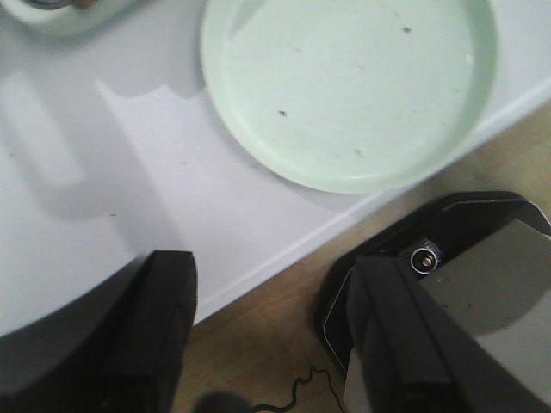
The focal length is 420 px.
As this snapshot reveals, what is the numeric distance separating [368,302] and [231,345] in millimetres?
1057

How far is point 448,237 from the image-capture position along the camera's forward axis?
904 millimetres

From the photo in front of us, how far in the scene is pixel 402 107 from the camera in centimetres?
27.9

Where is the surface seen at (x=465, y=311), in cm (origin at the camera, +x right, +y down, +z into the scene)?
(29.7, 19.5, 67.0)

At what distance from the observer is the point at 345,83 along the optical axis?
0.28 metres

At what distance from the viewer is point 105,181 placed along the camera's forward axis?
301 mm

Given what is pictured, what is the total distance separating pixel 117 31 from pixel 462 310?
2.072 ft

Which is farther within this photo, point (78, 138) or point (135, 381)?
point (78, 138)

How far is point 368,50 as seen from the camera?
282mm

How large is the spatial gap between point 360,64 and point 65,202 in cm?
22.7

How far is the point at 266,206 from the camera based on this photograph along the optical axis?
0.29 m

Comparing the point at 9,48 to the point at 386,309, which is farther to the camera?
the point at 9,48

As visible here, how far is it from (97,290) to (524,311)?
0.65m

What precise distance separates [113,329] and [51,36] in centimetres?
29.5

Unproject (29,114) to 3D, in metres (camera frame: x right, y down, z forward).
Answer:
(-0.178, -0.053, 0.307)

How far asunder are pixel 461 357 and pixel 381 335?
1.5cm

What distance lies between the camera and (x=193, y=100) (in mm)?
296

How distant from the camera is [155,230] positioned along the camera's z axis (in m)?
0.30

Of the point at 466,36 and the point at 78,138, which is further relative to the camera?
the point at 78,138

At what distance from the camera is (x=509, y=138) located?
1036mm

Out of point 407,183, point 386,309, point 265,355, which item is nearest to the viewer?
point 386,309

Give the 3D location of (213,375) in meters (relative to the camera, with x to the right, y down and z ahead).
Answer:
(-0.158, 0.476, 1.075)

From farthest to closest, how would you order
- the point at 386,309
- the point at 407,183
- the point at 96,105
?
the point at 96,105, the point at 407,183, the point at 386,309
